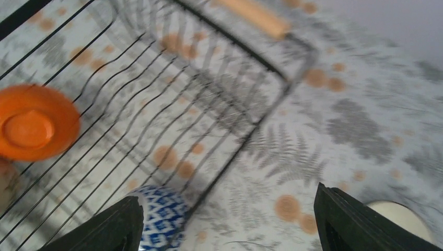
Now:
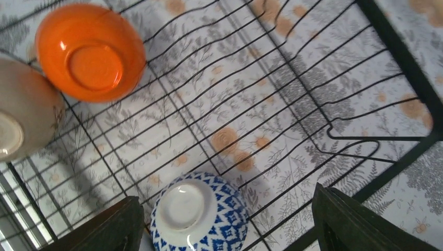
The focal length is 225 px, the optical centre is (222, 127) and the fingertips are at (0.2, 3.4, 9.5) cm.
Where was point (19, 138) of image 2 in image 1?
out of view
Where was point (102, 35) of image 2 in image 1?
[29, 104]
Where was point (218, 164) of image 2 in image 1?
[160, 177]
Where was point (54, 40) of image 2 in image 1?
out of view
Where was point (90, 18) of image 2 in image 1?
[18, 94]
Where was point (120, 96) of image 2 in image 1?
[62, 147]
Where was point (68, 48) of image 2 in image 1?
[1, 120]
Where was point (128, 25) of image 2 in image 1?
[54, 92]
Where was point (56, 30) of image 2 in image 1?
out of view
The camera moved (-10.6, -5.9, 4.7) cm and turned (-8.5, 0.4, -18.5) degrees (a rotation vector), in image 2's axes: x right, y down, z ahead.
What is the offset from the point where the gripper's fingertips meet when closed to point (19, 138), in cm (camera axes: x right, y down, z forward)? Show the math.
Match in image 1: out of view, so can't triangulate
Depth ≈ 22.1 cm
Right of the camera ≈ -20.3 cm
Down from the camera ≈ 1.1 cm
From the fingertips = (right, down, depth) - fingertips = (-20.3, 1.1, 22.1) - (0.2, 3.4, 9.5) = (-20.5, -2.3, 12.6) cm
Would closing now pinch that exact spot? no
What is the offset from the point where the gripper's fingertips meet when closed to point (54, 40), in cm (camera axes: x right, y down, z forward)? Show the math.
Match in image 1: out of view, so can't triangulate
Depth ≈ 22.2 cm
Right of the camera ≈ -16.8 cm
Down from the camera ≈ -8.7 cm
From the fingertips = (right, down, depth) - fingertips = (-16.8, -8.7, 22.2) - (0.2, 3.4, 9.5) = (-17.0, -12.1, 12.7) cm
Would closing now pinch that exact spot? no
